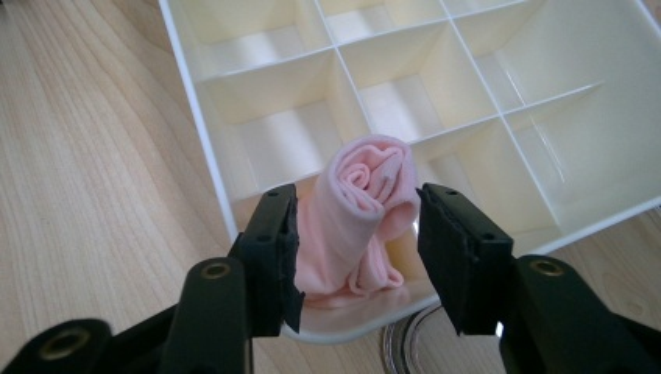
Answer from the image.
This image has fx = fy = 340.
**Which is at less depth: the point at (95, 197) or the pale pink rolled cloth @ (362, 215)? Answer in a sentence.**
The nearer to the camera, of the point at (95, 197) and the pale pink rolled cloth @ (362, 215), is the pale pink rolled cloth @ (362, 215).

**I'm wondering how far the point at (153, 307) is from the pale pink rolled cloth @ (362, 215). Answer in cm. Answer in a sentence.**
distance from the pale pink rolled cloth @ (362, 215) to the point at (153, 307) is roughly 12.2 cm

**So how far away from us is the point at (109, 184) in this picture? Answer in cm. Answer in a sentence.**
Along the camera's viewing axis, the point at (109, 184) is 18.2 cm out.

